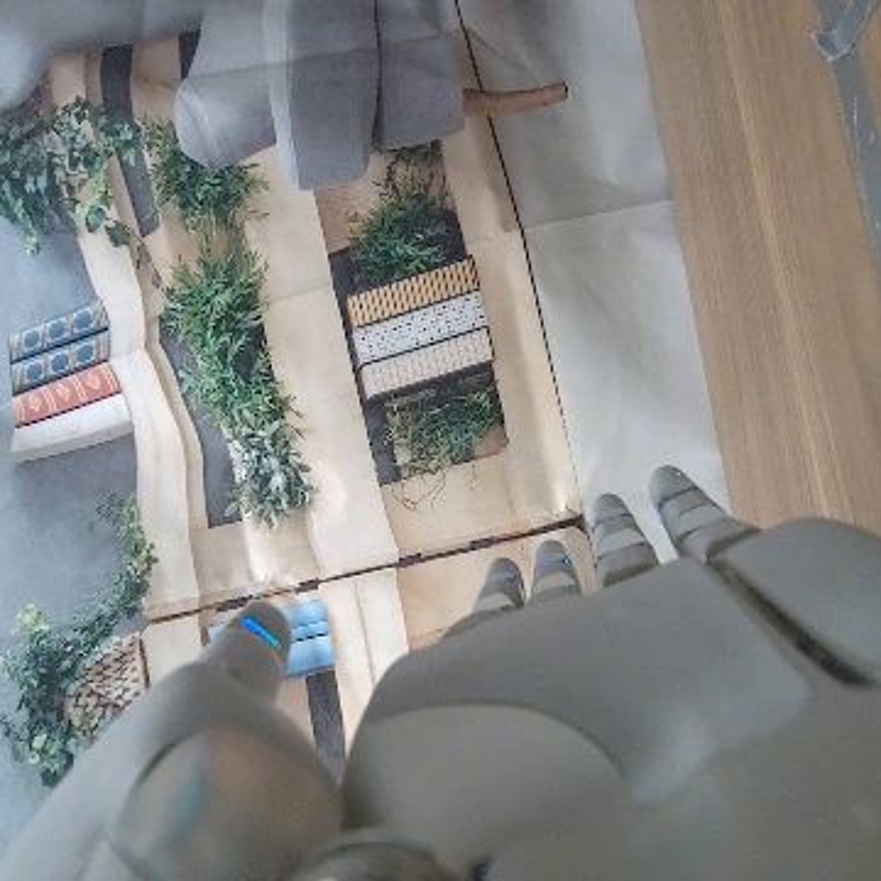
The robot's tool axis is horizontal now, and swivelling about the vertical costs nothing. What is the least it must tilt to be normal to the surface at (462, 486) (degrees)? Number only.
3

